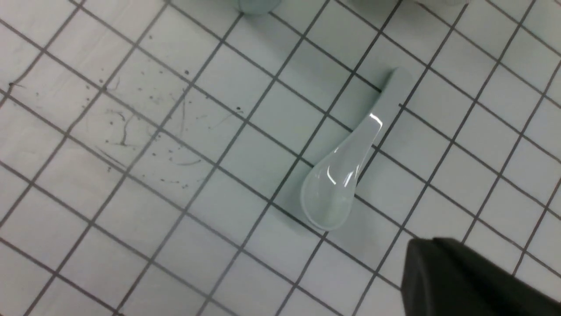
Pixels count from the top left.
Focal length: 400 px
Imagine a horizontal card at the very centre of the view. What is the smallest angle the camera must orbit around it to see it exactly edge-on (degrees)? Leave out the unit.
79

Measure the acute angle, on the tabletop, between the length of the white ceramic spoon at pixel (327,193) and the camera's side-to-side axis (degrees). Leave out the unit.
61

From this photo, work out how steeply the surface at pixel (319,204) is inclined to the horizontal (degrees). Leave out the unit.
5

